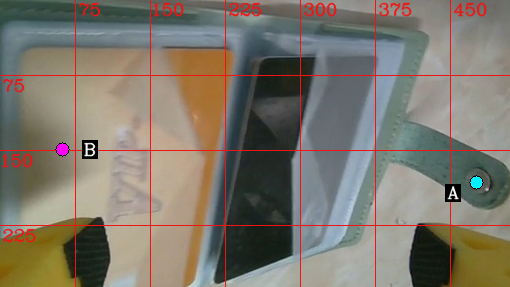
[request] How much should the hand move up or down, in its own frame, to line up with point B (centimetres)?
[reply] up by 1.4 centimetres
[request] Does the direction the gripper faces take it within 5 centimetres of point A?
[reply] no
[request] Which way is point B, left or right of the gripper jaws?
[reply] left
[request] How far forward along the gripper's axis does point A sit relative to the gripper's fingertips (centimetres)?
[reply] about 6.8 centimetres
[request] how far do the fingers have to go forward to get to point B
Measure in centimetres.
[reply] about 1.5 centimetres
